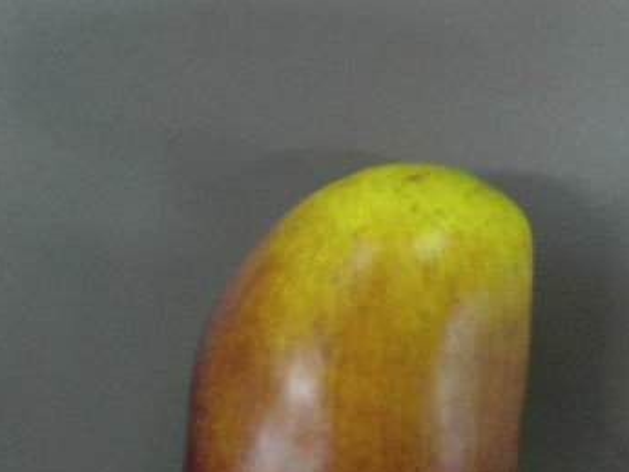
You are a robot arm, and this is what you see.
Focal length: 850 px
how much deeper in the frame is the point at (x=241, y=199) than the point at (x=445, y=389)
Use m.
0.05 m.
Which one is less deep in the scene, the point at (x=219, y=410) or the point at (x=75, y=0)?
The point at (x=219, y=410).
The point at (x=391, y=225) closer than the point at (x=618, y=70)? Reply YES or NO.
YES.
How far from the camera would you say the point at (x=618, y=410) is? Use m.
0.19 m.
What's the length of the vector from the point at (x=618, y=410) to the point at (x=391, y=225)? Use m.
0.08 m.
